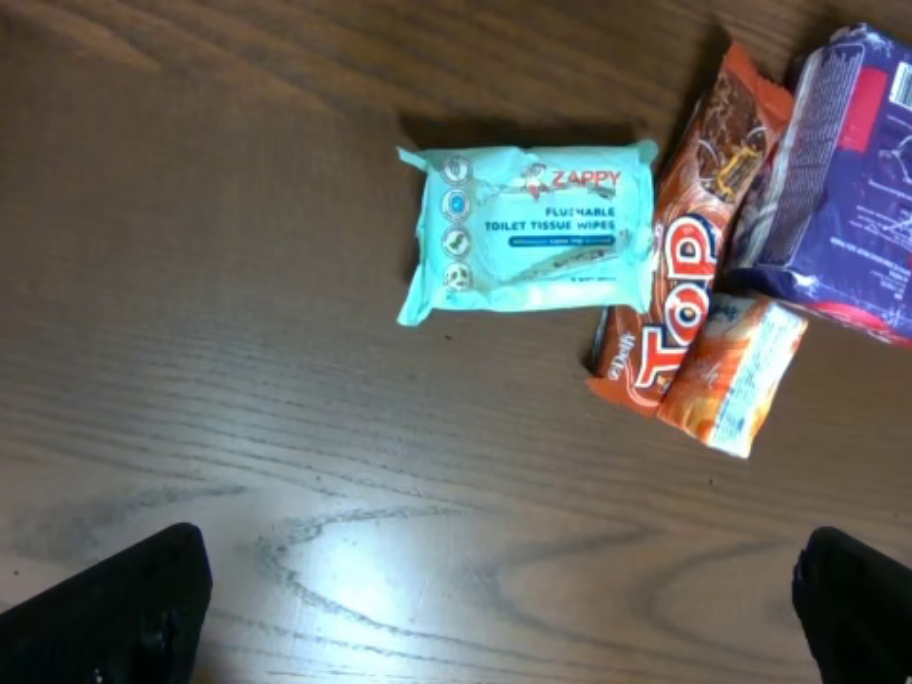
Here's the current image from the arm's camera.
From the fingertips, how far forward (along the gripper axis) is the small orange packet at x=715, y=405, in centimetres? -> About 17.5 centimetres, forward only.
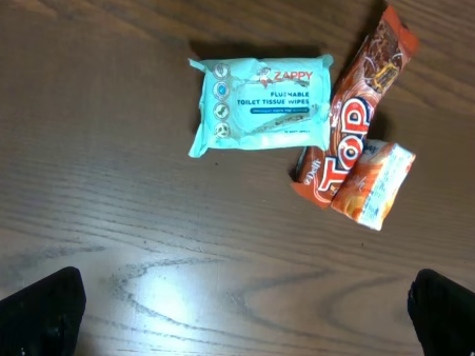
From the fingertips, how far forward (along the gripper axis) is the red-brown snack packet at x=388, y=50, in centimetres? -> About 23.6 centimetres, forward only.
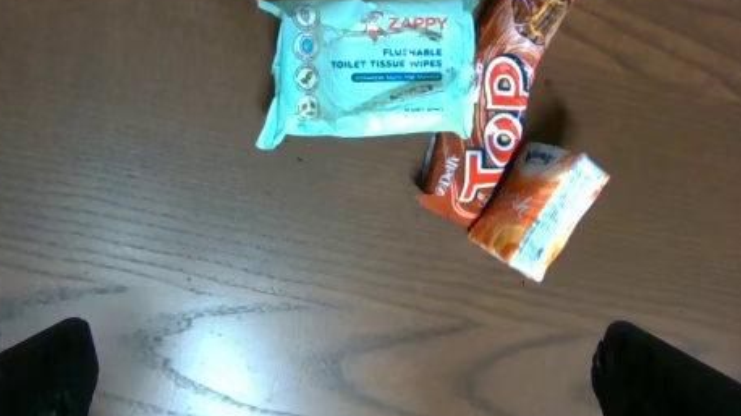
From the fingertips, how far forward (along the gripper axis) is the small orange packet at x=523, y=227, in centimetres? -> About 17.2 centimetres, forward only.
